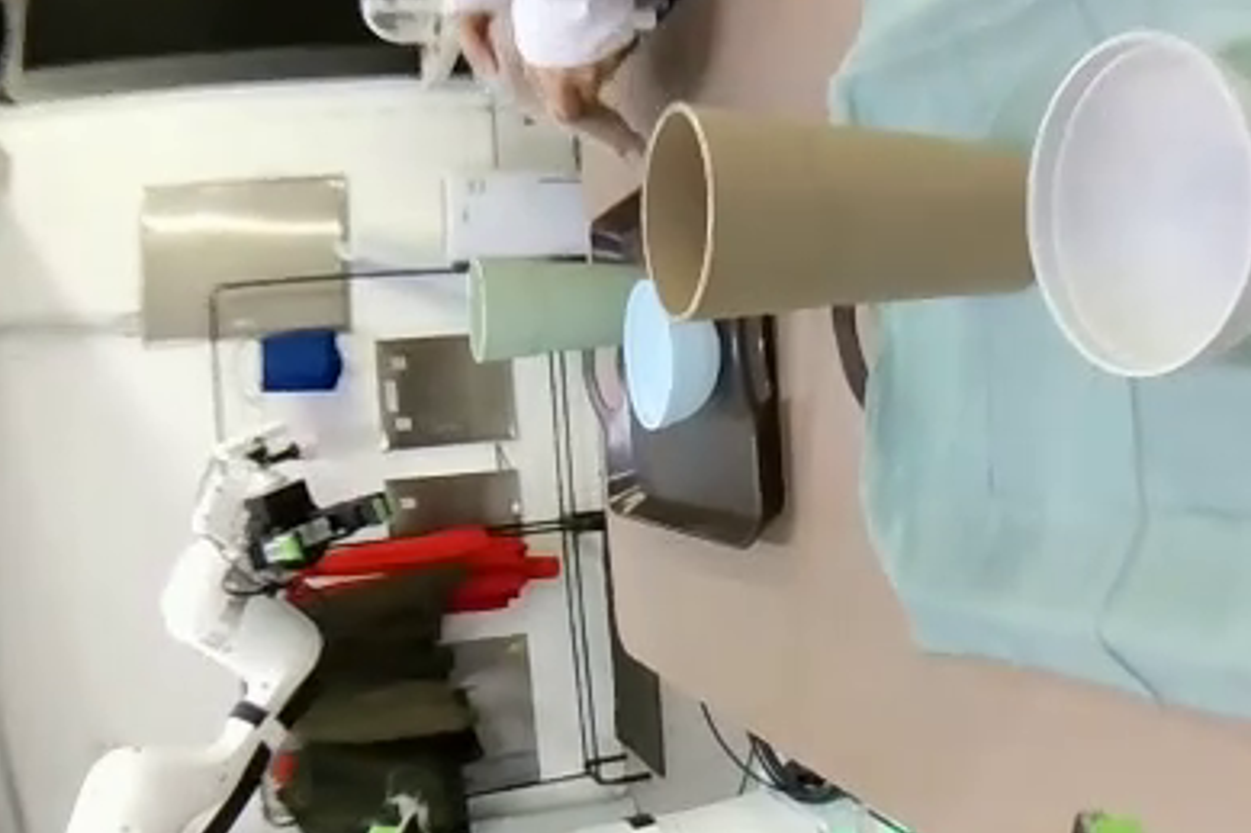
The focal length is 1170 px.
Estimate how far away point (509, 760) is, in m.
4.58
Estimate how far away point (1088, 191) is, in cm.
40.4
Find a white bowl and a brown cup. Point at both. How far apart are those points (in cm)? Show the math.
White bowl: pixel (1172, 201), depth ≈ 39.6 cm
Brown cup: pixel (770, 217), depth ≈ 42.4 cm
Gap across the image ≈ 14.7 cm
Depth gap = 42.4 - 39.6 = 2.8 cm
Straight-line distance = √(gap across the image² + depth gap²) = √(14.7² + 2.8²) = 15.0 cm
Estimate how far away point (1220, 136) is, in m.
0.37
